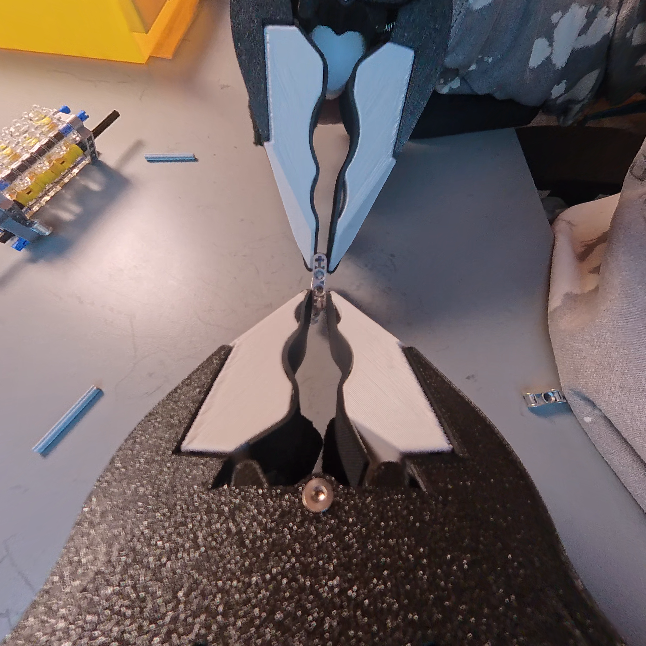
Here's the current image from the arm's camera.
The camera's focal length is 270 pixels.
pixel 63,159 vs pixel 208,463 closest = Pixel 208,463
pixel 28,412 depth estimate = 0.152 metres
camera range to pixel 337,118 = 0.179 metres
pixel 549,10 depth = 0.184 metres
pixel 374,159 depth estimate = 0.131 metres
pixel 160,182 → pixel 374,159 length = 0.182 metres
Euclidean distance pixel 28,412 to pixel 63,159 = 0.175 metres
